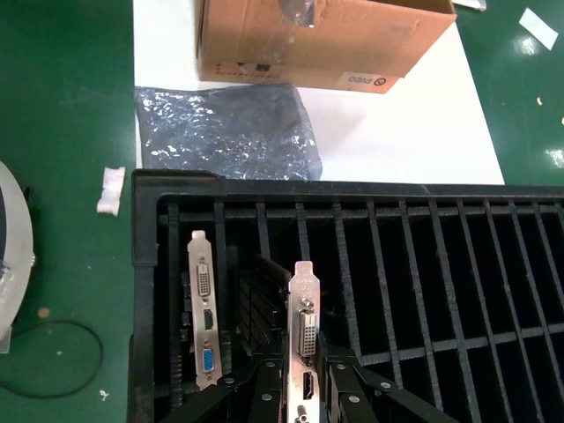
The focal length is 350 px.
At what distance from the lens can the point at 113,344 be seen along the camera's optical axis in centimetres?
97.2

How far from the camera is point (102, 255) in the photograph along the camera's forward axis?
1022mm

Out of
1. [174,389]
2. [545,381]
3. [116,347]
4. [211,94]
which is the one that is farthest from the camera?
[116,347]

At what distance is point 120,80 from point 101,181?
1.205ft

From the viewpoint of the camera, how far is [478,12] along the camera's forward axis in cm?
189.7

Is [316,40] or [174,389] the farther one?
[316,40]

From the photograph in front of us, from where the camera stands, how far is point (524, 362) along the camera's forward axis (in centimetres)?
36.1

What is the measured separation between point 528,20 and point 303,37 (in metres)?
2.317

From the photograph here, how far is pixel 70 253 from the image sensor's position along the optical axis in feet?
3.264

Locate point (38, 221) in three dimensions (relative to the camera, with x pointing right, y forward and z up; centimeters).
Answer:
(-71.1, 98.9, -2.3)

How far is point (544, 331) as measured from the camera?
380 millimetres

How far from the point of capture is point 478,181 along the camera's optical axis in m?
0.585

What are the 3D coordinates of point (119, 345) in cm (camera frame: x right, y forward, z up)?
(-46.9, 97.6, -37.7)

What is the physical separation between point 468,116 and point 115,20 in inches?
48.04

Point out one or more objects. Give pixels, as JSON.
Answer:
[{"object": "card", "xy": [301, 330]}]

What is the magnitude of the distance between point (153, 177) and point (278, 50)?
26.8 centimetres

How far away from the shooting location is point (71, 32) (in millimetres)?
1155

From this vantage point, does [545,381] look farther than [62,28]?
No
